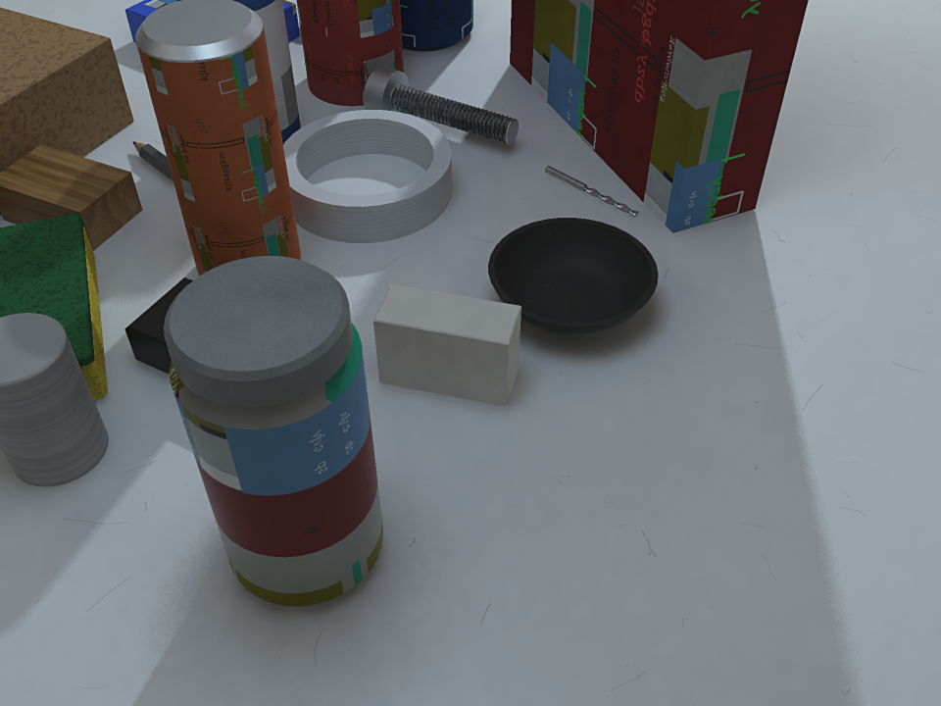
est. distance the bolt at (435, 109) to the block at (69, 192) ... 8.3 inches
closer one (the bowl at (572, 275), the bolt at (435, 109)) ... the bowl
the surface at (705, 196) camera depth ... 19.8 inches
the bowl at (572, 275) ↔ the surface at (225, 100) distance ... 7.4 inches
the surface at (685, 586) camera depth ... 14.2 inches
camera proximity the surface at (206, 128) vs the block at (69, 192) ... the surface at (206, 128)
